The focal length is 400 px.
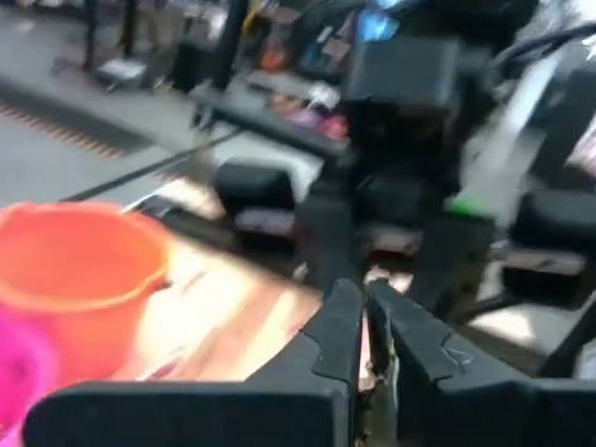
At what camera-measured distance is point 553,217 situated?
16.2 centimetres

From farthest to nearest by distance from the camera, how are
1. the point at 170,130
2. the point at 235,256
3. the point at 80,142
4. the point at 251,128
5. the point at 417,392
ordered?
the point at 170,130, the point at 80,142, the point at 251,128, the point at 235,256, the point at 417,392

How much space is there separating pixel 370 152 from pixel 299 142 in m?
0.74

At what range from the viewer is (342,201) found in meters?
0.19

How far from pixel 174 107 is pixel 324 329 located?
425.5cm

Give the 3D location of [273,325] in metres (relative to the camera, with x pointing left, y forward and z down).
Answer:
(0.033, 0.567, 0.144)

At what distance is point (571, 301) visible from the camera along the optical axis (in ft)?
0.60

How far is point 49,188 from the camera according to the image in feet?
7.28

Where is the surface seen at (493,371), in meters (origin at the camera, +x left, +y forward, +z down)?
(-0.029, 0.058, 0.022)

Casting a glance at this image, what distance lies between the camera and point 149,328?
0.51 metres

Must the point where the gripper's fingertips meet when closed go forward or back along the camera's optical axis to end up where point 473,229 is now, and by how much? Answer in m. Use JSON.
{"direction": "forward", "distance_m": 0.054}

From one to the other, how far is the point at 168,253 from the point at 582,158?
4744 mm

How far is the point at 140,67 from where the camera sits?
4.11 m

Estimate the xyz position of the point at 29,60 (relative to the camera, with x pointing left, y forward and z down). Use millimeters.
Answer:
(2485, 3904, -1515)

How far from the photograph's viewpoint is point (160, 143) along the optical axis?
3149 millimetres

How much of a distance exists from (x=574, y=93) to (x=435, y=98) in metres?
5.21

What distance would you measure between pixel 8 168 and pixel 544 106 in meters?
5.13

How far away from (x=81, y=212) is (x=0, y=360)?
6.60 inches

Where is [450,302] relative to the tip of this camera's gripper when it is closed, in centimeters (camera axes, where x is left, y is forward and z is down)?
(-4.9, 6.3, 1.5)

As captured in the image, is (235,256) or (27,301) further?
(235,256)

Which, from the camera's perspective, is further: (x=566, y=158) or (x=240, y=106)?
(x=566, y=158)

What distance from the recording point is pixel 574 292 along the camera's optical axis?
0.18m

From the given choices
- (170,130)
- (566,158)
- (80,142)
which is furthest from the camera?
(566,158)

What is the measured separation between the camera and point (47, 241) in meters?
0.44

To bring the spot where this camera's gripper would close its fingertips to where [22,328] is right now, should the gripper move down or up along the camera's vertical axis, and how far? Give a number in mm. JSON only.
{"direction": "down", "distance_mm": 62}

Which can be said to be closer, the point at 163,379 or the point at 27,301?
the point at 27,301

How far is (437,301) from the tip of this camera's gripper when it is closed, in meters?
0.06
